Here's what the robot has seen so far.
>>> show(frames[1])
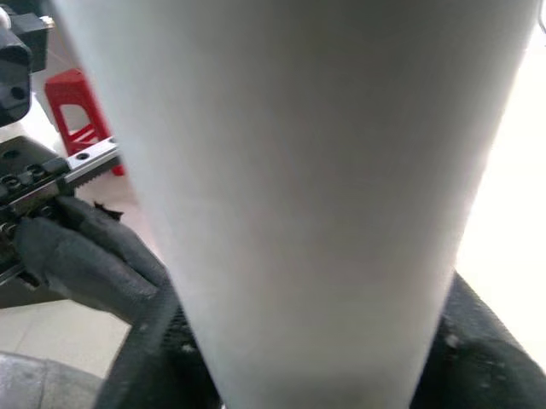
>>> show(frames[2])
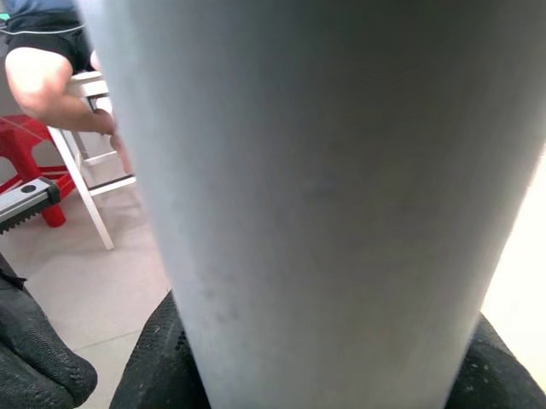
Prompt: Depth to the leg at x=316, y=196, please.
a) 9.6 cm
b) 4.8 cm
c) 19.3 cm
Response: b

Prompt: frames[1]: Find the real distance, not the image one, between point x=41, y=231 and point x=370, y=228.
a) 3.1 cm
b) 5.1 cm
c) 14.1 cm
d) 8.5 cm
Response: c

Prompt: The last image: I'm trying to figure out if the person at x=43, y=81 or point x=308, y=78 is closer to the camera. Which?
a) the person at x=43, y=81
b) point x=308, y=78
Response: b

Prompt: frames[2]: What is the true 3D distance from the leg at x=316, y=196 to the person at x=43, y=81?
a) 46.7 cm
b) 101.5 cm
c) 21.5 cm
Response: b

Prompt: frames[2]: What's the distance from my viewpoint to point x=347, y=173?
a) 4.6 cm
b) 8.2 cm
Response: a

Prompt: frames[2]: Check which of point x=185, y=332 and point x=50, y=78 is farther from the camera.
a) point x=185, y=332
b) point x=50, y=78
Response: b

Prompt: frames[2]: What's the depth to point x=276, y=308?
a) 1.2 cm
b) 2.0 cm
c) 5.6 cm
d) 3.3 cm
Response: c

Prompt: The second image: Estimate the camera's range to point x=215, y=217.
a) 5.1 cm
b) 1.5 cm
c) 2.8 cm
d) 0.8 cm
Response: a

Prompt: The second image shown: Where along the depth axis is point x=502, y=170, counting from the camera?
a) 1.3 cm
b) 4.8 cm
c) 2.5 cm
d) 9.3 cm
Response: b

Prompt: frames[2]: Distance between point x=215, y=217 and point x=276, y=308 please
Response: 1.8 cm

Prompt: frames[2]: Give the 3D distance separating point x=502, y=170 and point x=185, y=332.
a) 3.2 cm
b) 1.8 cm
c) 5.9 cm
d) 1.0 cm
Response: c

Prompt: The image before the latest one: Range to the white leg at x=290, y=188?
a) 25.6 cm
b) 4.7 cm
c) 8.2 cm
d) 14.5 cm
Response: b

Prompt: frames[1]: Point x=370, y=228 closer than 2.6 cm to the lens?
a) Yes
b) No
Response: b

